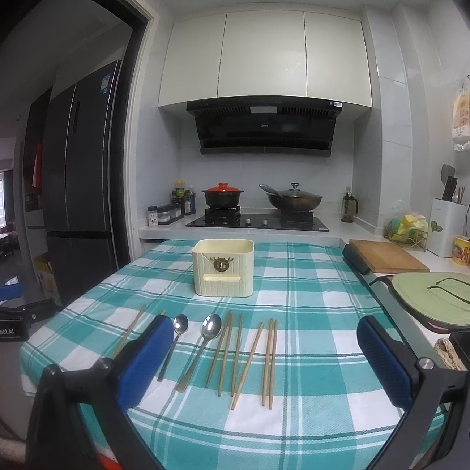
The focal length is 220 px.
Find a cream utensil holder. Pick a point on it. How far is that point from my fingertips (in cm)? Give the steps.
Where the fingertips would meet: at (266, 311), depth ≈ 12.9 cm
Cream utensil holder: at (223, 263), depth ≈ 53.9 cm
Ahead = object depth - fingertip depth = 53.9 - 12.9 = 41.0 cm
Right of the fingertips ≈ -10.2 cm
Down from the fingertips ≈ -0.4 cm
Distance = √(ahead² + right² + down²) = √(41.0² + (-10.2)² + (-0.4)²) = 42.3 cm
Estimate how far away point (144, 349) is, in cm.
8.1
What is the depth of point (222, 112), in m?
1.120
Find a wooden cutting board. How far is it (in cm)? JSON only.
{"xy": [383, 256], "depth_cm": 66.6}
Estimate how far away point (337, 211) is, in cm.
150.6
